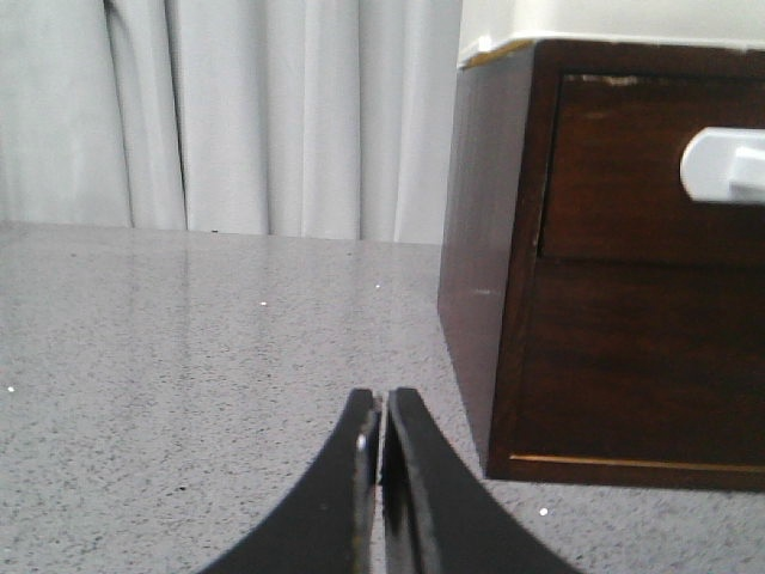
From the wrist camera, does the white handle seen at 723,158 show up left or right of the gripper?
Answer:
Right.
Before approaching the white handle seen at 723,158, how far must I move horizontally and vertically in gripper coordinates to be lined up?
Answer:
Right by 150 millimeters, up by 24 millimeters.
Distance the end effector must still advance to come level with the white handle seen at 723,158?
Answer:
~158 millimeters.
